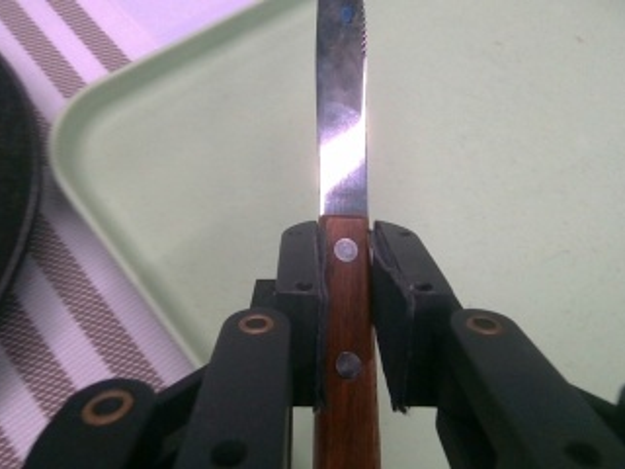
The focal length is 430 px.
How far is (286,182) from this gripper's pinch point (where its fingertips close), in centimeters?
7.0

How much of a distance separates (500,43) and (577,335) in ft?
0.497

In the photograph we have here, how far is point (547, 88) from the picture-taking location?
21.5 centimetres

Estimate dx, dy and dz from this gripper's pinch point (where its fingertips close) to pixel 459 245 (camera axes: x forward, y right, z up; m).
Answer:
(0.060, 0.053, 0.003)

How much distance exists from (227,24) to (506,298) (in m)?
0.170

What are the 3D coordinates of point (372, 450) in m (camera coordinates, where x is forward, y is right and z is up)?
(0.082, 0.012, -0.042)

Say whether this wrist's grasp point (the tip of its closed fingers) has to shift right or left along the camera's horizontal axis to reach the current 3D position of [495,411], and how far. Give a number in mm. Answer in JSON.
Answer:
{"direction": "right", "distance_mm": 16}

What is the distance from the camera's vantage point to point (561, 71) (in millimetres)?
221

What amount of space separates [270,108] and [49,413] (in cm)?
14.3

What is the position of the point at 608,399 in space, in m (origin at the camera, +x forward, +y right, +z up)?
(0.156, 0.108, -0.060)

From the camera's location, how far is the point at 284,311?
7.6cm

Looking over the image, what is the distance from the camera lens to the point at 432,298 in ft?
0.247

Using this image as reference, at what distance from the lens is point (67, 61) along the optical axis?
190 mm

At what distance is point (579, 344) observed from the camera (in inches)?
6.41

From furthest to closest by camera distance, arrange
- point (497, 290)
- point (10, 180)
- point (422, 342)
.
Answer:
1. point (497, 290)
2. point (10, 180)
3. point (422, 342)

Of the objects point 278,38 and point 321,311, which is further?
point 278,38

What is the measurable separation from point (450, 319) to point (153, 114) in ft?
0.514

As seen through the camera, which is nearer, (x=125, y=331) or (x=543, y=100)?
(x=125, y=331)

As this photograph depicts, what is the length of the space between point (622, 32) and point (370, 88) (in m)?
0.157

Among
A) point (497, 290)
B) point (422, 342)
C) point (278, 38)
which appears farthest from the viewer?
point (278, 38)

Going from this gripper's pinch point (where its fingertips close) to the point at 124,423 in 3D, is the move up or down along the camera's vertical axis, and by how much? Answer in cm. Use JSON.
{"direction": "down", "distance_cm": 1.7}

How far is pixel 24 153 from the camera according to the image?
145 millimetres

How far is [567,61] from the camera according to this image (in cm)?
22.5

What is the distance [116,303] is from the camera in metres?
0.150

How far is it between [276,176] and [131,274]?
0.069m

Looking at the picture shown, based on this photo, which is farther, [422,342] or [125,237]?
[125,237]

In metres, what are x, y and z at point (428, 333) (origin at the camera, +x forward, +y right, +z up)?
(0.075, 0.021, -0.017)
